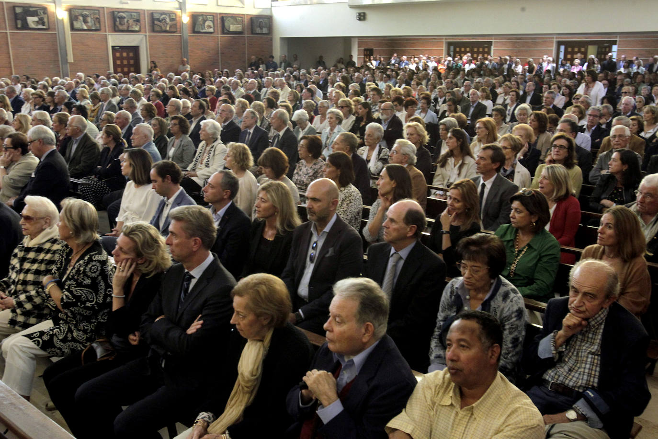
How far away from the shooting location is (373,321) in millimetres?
2264

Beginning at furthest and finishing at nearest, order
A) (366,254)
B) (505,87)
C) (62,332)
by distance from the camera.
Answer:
(505,87) > (366,254) > (62,332)

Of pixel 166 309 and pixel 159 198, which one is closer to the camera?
pixel 166 309

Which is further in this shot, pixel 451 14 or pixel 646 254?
pixel 451 14

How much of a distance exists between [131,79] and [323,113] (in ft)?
26.9

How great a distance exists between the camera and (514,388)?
2.09 m

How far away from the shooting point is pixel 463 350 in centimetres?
208

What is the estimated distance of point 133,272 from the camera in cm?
329

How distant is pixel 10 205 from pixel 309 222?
13.8 ft

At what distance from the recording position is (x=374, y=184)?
6699 mm

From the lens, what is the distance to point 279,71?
62.2 feet

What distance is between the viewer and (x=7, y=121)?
8.88 meters

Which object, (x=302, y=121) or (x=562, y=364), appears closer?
(x=562, y=364)

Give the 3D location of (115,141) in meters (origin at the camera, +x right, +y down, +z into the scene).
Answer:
(-2.66, -0.97, 6.98)

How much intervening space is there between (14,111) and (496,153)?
11783 millimetres

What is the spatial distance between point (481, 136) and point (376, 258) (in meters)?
3.84

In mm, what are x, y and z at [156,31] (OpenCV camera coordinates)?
(-7127, -7781, 23219)

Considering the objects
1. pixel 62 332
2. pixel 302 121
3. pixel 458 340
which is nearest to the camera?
pixel 458 340

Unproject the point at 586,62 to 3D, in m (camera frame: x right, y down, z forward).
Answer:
(9.30, -5.65, 20.22)

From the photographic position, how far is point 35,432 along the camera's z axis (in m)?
1.62

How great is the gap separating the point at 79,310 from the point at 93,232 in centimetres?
50

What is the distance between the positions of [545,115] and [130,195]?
5164 millimetres

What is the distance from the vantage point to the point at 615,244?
10.6 ft
